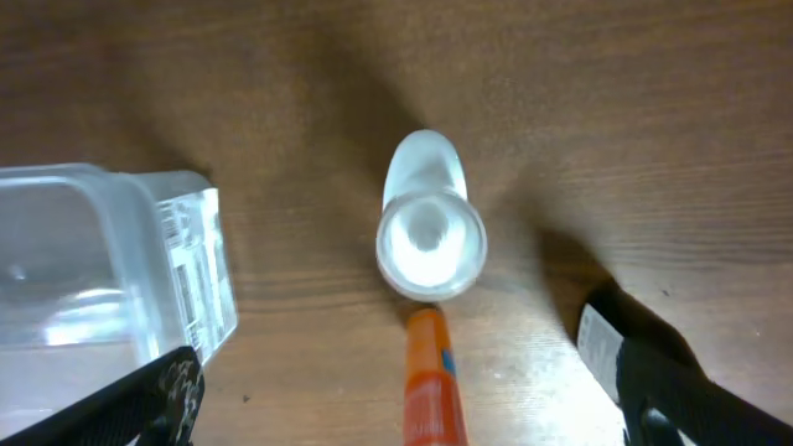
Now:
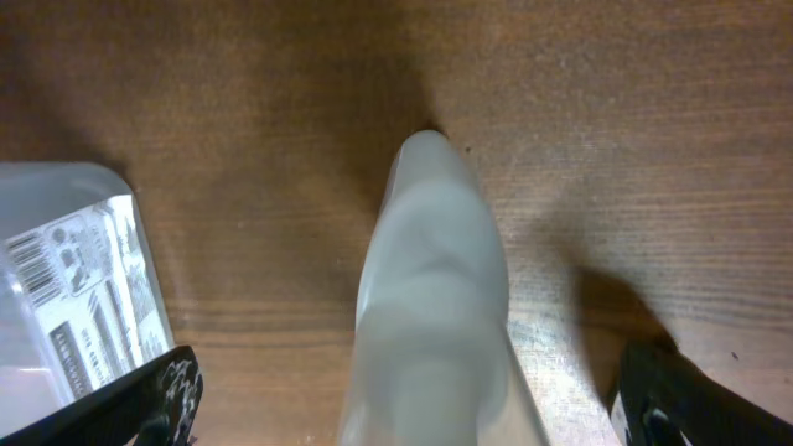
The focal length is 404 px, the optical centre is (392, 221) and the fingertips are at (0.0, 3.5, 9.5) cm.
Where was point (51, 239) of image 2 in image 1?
[177, 208]
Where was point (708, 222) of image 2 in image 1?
[625, 188]
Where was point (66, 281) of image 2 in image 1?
[183, 238]
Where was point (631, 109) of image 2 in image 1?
[557, 112]
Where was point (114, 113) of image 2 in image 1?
[205, 136]
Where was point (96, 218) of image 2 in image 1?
[196, 202]
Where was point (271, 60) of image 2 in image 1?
[313, 94]
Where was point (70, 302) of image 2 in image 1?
[185, 252]
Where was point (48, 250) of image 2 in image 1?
[176, 215]
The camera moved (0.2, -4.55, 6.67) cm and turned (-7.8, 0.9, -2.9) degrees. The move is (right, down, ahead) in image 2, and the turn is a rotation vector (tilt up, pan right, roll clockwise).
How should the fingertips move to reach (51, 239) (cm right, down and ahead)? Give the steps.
In image 1: (177, 208)
Lens distortion: small
With the camera's turn undone = (177, 208) rotated by (7.8, -0.9, 2.9) degrees = (168, 141)
Shift in x = 168 - 51 = 117 px
Pixels from centre = 168 - 392 = -224 px
Depth = (focal length * move right - pixels from centre * move ahead) / shift = (404 * 0.2 - (-224) * 6.67) / 117 = (80.8 - (-1494.08)) / 117 = 1574.88 / 117 = 13.5 cm
Right of the camera ≈ -11.6 cm
Down from the camera ≈ 0.6 cm
From the fingertips = (right, down, depth) - fingertips = (-11.6, 0.6, 13.5) - (0.0, 3.5, 9.5) = (-11.6, -2.9, 4.0) cm
Is that point where the fingertips would close? no
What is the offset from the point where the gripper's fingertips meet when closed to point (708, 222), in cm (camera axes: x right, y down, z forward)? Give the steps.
In image 1: (625, 188)
Lens distortion: small
With the camera's turn undone = (625, 188) rotated by (7.8, -0.9, 2.9) degrees = (624, 144)
Shift in x = 624 - 708 = -84 px
Pixels from centre = 624 - 392 = 232 px
Depth = (focal length * move right - pixels from centre * move ahead) / shift = (404 * 0.2 - 232 * 6.67) / (-84) = (80.8 - 1547.44) / (-84) = -1466.64 / (-84) = 17.5 cm
Right of the camera ≈ 13.9 cm
Down from the camera ≈ 0.0 cm
From the fingertips = (right, down, depth) - fingertips = (13.9, 0.0, 17.5) - (0.0, 3.5, 9.5) = (13.9, -3.5, 8.0) cm
Is that point where the fingertips would close? no
